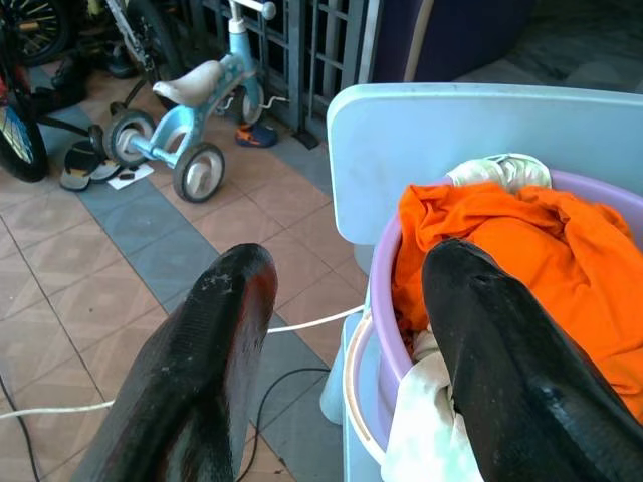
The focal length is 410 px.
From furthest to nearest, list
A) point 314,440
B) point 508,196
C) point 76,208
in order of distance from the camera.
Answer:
point 76,208 > point 314,440 > point 508,196

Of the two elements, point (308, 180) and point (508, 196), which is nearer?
point (508, 196)

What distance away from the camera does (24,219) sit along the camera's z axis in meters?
1.13

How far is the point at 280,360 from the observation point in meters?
0.92

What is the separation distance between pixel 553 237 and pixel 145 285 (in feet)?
3.13

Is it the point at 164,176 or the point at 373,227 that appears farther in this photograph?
the point at 164,176

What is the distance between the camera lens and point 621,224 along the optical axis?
29.2cm

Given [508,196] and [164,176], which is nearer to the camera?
[508,196]

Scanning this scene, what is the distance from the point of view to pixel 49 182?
1.22 metres

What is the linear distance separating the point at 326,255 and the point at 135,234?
1.721 ft

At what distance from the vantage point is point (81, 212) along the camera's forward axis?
3.791ft

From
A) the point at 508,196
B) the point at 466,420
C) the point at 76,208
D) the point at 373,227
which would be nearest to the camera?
the point at 466,420

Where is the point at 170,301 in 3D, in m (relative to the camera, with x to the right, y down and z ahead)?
(-0.378, 0.147, 0.994)

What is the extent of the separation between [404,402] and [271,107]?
1364 mm

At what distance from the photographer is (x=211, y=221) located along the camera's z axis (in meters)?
1.16

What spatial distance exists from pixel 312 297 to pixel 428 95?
70.4 cm

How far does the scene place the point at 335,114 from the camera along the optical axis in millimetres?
391

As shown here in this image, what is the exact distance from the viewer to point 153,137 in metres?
1.21

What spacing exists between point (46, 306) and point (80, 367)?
194mm

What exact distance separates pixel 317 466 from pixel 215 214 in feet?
2.34

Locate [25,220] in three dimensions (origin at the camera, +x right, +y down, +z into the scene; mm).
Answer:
(-830, -58, 1124)

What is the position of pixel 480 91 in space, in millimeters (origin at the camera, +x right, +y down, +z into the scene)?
(149, -144, 391)

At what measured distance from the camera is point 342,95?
0.40 metres
